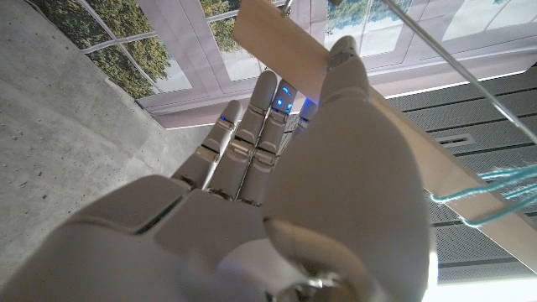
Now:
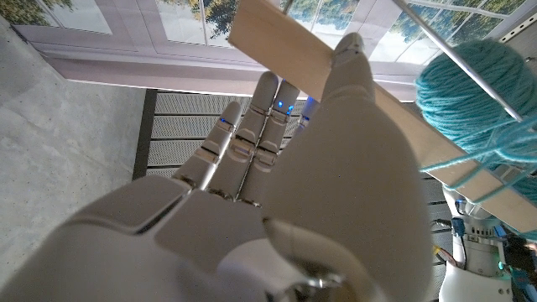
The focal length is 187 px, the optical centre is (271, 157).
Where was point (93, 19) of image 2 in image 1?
[180, 81]
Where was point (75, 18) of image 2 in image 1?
[169, 83]
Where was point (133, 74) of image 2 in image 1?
[208, 114]
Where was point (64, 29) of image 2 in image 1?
[163, 94]
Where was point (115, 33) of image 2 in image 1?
[194, 86]
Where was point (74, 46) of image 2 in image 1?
[169, 104]
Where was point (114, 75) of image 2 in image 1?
[195, 119]
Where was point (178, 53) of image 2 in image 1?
[239, 89]
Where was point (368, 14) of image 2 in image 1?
out of view
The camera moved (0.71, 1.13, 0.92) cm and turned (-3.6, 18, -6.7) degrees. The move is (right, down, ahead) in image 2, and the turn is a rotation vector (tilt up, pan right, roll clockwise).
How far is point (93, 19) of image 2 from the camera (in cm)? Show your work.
Same point in image 1: (180, 81)
Lens distortion: small, but non-square pixels can throw off triangulation
Depth by eye ≈ 51.5 cm
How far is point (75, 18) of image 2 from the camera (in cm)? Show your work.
Same point in image 1: (169, 83)
Lens distortion: small, but non-square pixels can throw off triangulation
Depth by eye ≈ 50.7 cm
